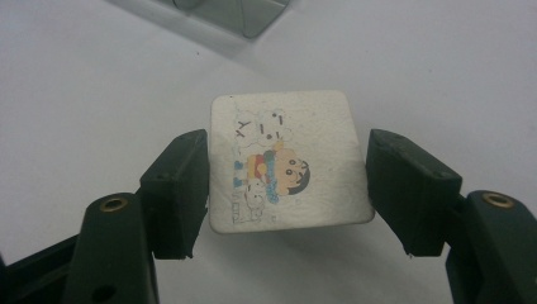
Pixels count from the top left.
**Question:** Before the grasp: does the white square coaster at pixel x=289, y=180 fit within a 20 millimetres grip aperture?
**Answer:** No

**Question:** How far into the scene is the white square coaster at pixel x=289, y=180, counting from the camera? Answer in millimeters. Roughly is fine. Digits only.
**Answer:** 89

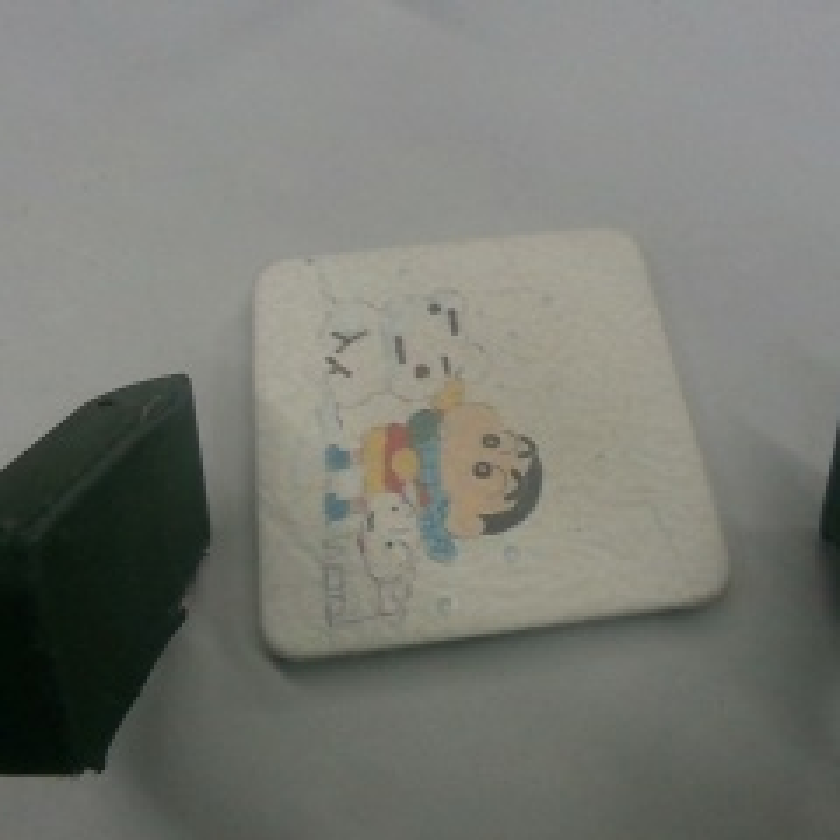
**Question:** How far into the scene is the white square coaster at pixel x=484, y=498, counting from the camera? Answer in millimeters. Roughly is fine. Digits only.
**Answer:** 95

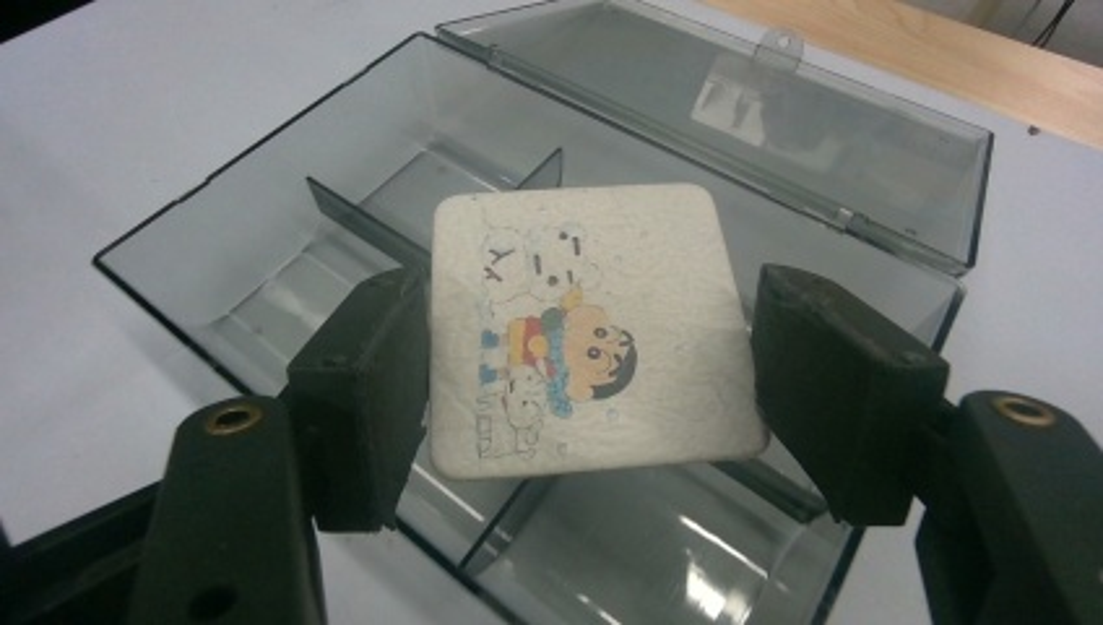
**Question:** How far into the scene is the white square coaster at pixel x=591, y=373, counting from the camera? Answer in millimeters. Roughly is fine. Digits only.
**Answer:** 89

